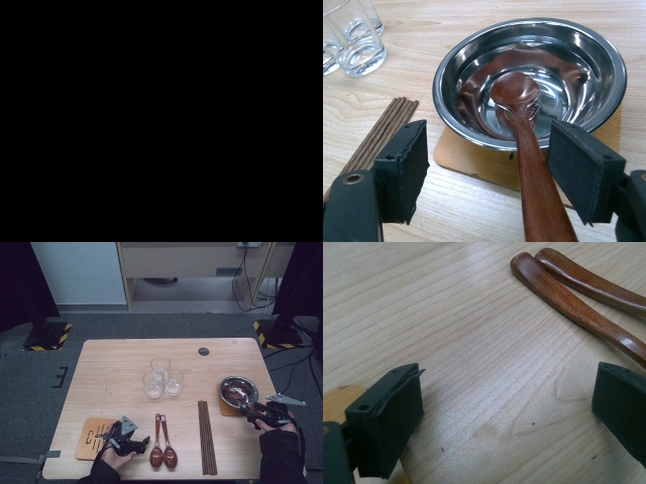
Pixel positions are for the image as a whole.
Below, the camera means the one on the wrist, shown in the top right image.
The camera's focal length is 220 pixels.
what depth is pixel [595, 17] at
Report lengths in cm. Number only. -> 26.3
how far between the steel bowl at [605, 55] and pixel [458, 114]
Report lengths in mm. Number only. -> 114
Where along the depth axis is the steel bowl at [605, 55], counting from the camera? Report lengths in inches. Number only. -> 6.4
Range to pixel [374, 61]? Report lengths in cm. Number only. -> 28.1
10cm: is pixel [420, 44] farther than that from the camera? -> Yes.
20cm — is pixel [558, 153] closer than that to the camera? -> Yes.
